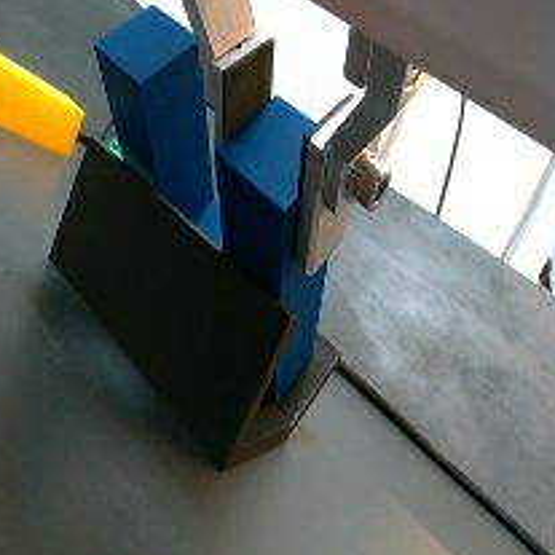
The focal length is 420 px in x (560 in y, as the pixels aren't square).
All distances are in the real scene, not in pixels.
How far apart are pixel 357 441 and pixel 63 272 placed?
18.3cm

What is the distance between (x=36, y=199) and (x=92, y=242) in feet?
0.306

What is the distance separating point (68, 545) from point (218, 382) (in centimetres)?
6.9

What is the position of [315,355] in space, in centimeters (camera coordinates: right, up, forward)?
(1.9, -3.0, 21.4)

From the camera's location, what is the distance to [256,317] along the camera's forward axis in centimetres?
14.6

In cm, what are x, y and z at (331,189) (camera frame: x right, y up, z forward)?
(1.4, 1.8, 11.3)

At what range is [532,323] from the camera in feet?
1.316

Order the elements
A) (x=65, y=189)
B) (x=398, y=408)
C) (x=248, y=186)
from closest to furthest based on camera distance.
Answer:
(x=248, y=186)
(x=65, y=189)
(x=398, y=408)

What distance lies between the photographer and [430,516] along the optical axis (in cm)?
23.7

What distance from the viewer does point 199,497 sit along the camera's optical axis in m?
0.127

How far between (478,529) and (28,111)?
408mm

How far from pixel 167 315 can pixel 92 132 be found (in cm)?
41.5

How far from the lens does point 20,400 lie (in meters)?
0.112

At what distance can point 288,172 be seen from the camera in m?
0.131

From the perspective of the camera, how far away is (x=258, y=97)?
0.141 metres

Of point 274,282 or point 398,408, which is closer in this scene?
point 274,282

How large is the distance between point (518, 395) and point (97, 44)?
1.202ft

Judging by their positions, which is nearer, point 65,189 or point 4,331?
point 4,331

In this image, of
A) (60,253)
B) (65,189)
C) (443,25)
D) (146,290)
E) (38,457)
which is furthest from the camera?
(65,189)

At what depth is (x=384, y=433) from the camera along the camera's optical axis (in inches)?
12.27

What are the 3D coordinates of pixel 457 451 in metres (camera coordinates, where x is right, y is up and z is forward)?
(0.139, -0.102, 0.331)

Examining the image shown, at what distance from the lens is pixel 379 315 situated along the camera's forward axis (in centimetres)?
39.8
